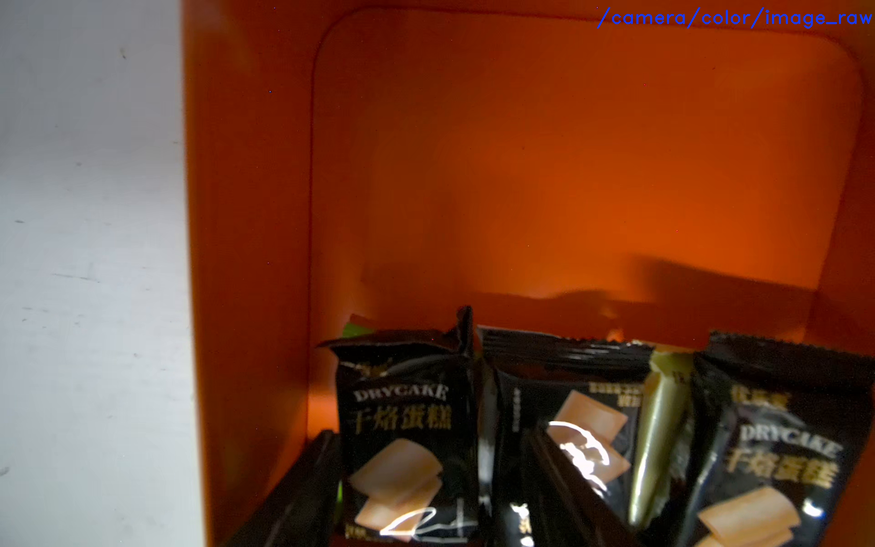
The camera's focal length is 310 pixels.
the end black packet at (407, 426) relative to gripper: 8 millimetres left, 7 millimetres up, 1 millimetre back.
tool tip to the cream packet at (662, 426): 67 millimetres.
